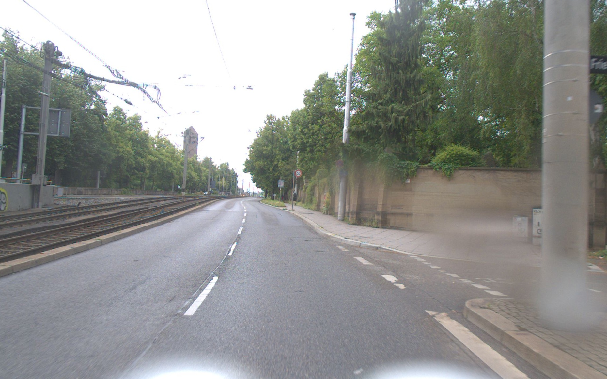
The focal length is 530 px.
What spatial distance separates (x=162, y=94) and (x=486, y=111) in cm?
1643

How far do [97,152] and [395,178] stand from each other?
4877cm

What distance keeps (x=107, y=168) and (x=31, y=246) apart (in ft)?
222

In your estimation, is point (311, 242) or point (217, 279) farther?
point (311, 242)

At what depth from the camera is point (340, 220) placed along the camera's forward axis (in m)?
27.4

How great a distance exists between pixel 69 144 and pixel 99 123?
227 inches

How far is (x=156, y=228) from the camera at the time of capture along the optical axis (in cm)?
1905

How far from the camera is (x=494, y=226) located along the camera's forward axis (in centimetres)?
2206

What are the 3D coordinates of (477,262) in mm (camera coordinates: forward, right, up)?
(13171, 4364, -1742)

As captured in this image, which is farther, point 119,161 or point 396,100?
point 119,161

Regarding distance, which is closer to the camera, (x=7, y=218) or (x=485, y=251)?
(x=485, y=251)

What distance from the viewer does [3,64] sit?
46.6 metres

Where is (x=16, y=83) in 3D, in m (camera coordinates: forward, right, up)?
(46.71, -25.28, 8.88)

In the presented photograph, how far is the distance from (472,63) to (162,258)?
622 inches

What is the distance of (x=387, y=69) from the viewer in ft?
82.7

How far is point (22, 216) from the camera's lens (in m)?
21.5

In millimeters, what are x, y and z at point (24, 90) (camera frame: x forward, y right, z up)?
(46833, -24617, 8355)

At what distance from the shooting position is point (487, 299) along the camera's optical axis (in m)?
7.02

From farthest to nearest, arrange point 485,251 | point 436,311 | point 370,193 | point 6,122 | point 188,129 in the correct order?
point 188,129 > point 6,122 > point 370,193 > point 485,251 > point 436,311

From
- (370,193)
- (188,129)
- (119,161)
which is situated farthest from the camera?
(119,161)

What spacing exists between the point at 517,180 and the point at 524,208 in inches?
44.0

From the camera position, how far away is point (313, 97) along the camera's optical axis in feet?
216

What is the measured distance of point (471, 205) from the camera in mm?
22459
